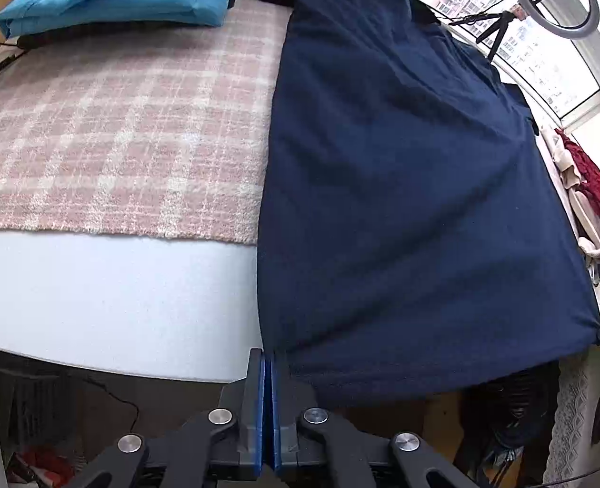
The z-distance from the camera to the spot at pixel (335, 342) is 13 centimetres.
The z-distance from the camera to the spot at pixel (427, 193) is 18 centimetres.
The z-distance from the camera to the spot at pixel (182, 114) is 19 centimetres.
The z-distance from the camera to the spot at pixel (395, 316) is 14 centimetres.
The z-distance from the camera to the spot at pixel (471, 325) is 15 centimetres.
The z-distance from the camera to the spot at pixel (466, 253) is 17 centimetres.
